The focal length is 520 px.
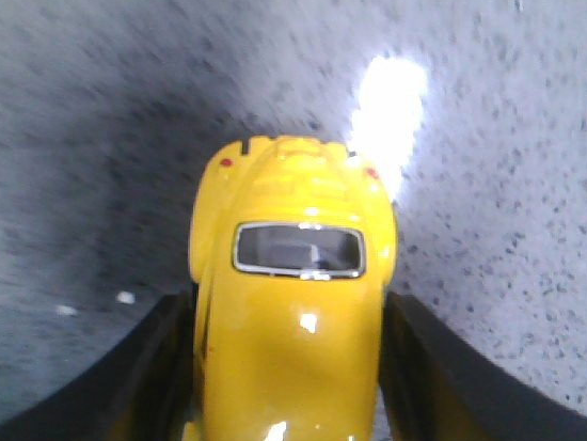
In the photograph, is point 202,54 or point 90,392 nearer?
point 90,392

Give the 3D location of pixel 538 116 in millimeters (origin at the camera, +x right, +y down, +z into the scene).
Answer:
(67, -28, 144)

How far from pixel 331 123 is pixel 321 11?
2.9 centimetres

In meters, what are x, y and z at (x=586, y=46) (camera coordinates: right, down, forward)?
(0.078, -0.047, 0.141)

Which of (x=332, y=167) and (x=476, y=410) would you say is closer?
(x=476, y=410)

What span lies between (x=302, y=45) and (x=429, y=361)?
0.088 m

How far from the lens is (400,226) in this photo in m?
0.149

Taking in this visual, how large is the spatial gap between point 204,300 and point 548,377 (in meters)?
0.112

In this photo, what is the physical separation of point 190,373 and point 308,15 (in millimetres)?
93

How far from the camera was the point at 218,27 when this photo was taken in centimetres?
13.7

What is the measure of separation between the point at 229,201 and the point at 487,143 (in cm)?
7.7

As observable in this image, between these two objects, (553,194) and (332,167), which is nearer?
(332,167)

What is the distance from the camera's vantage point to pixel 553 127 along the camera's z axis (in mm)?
145

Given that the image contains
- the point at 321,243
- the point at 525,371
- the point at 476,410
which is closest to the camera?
the point at 476,410

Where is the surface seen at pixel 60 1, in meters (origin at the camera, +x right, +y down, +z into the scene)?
(-0.060, -0.056, 0.134)

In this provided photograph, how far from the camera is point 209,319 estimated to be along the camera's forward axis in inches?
4.04

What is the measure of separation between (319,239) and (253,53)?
0.061m

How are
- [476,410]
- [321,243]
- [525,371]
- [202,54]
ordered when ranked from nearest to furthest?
[476,410] < [321,243] < [202,54] < [525,371]

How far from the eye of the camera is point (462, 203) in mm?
148

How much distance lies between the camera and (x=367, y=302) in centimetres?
10.5

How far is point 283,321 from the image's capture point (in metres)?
0.100

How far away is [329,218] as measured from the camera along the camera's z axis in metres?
0.105

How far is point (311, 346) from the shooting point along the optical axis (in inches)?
3.95
